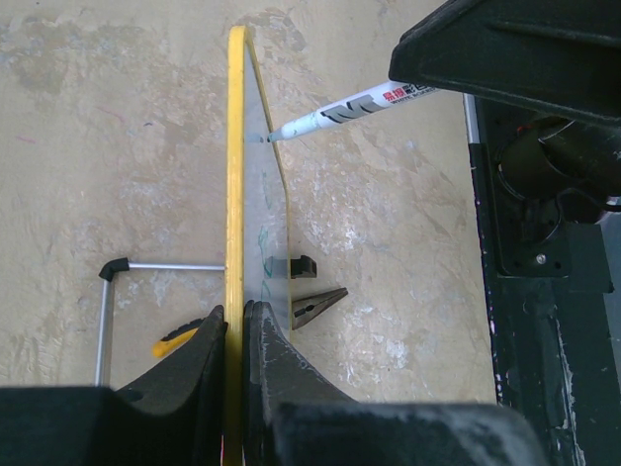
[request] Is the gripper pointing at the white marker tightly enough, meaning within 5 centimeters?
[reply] No.
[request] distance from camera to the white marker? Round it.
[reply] 17 centimeters.
